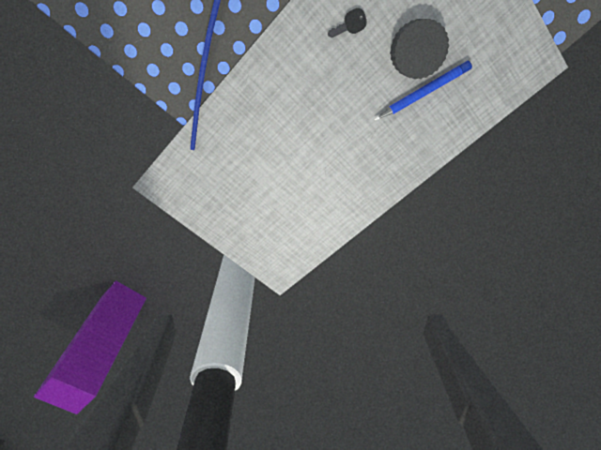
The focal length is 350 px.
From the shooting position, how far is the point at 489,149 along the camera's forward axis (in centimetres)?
141.2

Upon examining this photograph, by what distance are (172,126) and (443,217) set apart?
1.208 metres

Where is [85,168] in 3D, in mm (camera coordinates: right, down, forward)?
(-863, -229, 1399)

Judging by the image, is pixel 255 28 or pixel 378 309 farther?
pixel 378 309

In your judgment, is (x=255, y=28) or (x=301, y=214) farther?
(x=301, y=214)

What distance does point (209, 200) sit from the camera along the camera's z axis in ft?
1.508

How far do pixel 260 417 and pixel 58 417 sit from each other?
1289 mm

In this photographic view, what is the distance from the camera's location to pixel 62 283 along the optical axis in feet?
5.538

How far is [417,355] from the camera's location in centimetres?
203.4

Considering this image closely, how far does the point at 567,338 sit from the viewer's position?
200.0 cm

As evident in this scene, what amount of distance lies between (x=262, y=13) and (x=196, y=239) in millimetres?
1333

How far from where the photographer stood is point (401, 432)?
2.438 metres

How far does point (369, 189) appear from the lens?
18.08 inches

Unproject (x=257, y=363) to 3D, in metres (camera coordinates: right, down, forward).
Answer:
(-0.249, 0.806, 2.024)

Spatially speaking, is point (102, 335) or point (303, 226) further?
point (102, 335)

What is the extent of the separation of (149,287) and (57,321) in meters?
0.562

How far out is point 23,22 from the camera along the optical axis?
1142 millimetres

